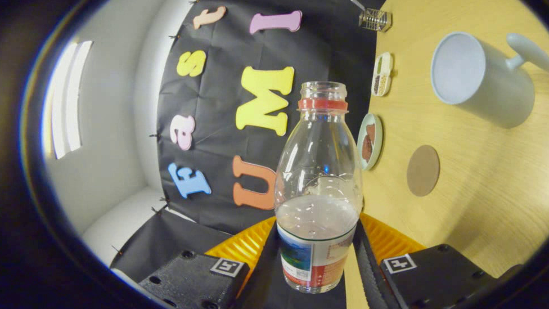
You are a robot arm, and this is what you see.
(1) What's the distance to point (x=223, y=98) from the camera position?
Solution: That's 0.959 meters.
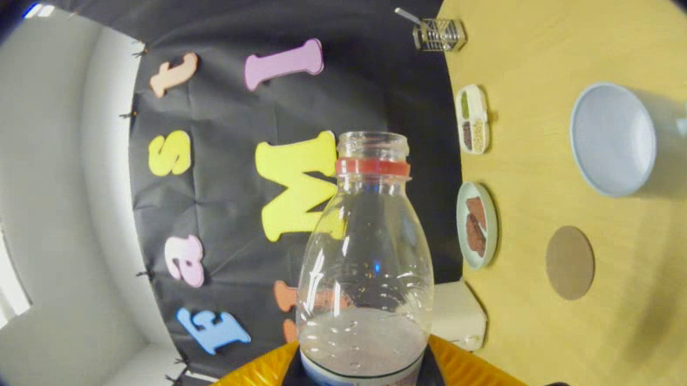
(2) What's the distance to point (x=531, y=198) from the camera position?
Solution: That's 0.379 meters.
